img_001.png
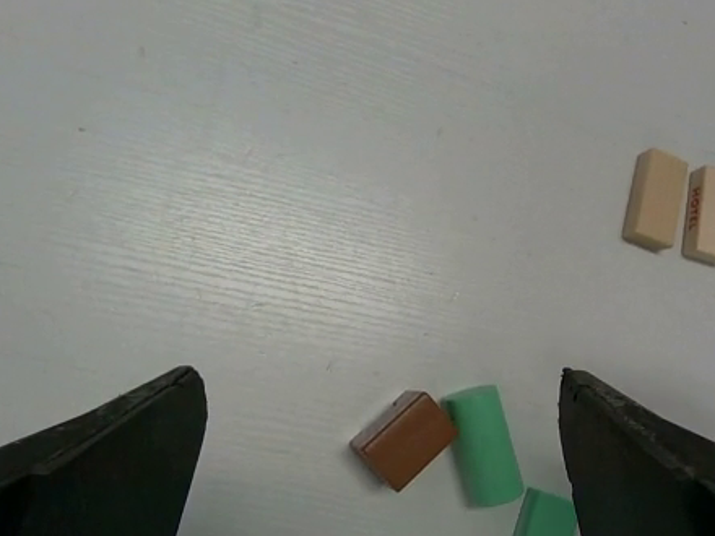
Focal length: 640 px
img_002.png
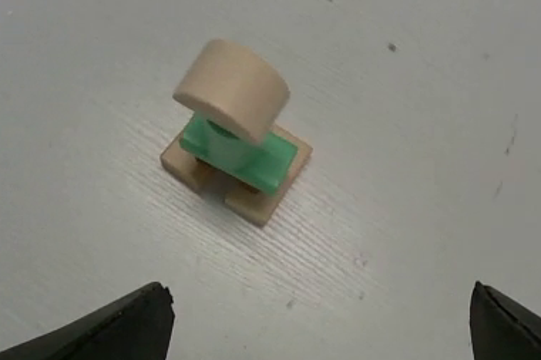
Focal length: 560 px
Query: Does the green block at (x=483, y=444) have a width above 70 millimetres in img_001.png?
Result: no
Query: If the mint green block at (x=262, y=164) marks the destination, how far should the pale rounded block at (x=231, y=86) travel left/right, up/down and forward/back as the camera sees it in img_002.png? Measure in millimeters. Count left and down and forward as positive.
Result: (-2, 22, 79)
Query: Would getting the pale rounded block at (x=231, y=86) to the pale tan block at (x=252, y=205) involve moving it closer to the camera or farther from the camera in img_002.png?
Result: farther
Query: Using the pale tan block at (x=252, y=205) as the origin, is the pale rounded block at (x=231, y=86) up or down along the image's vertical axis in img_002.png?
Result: up
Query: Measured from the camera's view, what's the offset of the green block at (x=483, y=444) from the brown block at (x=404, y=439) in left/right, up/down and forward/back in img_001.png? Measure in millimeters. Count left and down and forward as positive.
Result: (-41, 6, 17)
